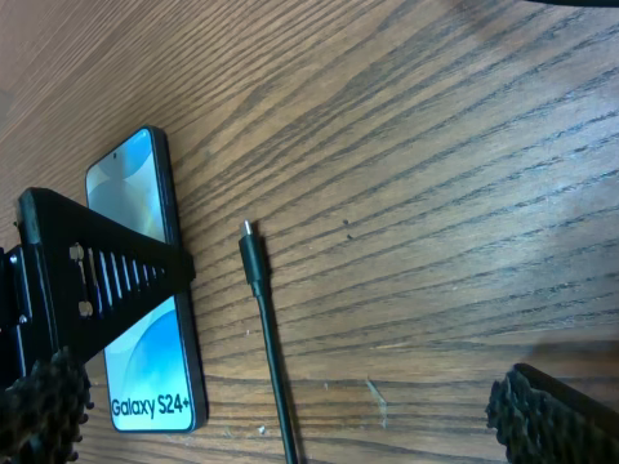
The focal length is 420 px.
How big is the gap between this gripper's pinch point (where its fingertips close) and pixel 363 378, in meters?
0.065

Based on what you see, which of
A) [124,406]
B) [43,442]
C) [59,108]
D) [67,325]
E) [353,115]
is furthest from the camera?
[59,108]

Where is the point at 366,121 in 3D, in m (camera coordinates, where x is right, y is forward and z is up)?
(0.021, 0.156, 0.041)

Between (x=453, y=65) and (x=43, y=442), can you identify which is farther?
(x=453, y=65)

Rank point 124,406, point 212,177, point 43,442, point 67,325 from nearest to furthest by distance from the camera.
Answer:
point 43,442 → point 67,325 → point 212,177 → point 124,406

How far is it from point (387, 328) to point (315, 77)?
0.103 m

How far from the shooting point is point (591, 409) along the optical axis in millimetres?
73

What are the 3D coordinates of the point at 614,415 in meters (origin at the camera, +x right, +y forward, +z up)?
(0.051, 0.071, -0.031)

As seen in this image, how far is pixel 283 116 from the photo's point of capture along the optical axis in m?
0.180

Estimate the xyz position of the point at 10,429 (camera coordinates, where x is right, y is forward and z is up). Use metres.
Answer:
(-0.049, 0.067, -0.032)

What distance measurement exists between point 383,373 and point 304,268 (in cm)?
5.0

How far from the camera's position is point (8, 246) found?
0.347 meters

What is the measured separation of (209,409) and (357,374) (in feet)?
0.277

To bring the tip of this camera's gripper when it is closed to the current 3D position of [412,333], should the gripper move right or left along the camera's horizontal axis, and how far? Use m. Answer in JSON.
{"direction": "right", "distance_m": 0.037}

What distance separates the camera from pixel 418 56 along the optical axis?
14.6 cm

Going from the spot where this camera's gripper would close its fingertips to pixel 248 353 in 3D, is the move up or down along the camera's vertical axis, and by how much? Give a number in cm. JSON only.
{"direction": "down", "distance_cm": 2.0}

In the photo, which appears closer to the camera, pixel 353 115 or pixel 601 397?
pixel 601 397

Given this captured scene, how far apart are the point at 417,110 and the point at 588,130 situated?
5.1 centimetres

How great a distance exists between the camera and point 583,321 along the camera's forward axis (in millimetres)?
116

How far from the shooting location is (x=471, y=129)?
13.5 centimetres

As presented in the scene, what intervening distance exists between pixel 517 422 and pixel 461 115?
9.2cm

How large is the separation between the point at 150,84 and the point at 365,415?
20.7 cm

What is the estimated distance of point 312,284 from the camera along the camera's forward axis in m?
0.167

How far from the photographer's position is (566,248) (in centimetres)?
11.9

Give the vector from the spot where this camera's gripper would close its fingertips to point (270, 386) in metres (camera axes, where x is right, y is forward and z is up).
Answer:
(-0.015, 0.083, -0.031)

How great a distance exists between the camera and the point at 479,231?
0.132 meters
